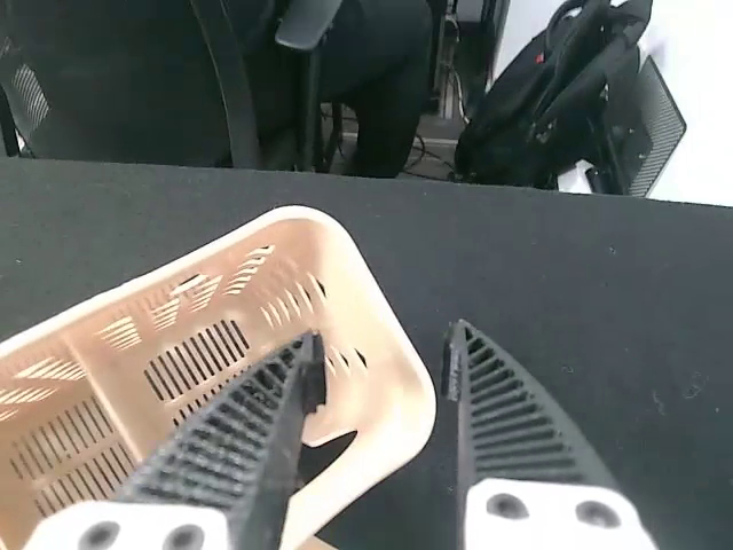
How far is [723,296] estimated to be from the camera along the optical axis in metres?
0.306

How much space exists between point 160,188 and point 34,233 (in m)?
0.085

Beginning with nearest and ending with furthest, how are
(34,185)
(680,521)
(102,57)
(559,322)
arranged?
(680,521), (559,322), (34,185), (102,57)

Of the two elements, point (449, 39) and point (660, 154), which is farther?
point (449, 39)

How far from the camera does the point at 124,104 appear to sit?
57.3 cm

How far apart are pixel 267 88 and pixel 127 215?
0.299 m

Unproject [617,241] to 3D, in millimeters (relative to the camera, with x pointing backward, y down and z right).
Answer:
(-332, -17, 164)

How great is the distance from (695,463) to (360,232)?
22.1cm

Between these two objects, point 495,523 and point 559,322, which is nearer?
point 495,523

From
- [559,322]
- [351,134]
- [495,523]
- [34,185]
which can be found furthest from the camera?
[351,134]

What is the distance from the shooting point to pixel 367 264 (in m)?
0.328

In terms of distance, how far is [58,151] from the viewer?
0.630 m

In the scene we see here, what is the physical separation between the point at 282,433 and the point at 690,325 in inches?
10.97

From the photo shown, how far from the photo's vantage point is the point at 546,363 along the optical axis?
0.285m

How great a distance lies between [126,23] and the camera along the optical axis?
50.3cm

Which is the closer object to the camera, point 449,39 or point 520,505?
point 520,505

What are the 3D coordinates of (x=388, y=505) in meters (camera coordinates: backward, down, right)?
(-0.245, 0.112, 0.014)

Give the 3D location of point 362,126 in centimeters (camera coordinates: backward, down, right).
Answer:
(-78.6, -21.4, 0.4)

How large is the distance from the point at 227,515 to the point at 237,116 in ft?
1.786

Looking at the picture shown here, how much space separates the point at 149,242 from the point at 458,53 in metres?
0.787

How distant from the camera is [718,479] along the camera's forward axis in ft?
0.811

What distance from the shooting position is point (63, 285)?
0.319 m

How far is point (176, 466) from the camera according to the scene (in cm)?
9.0
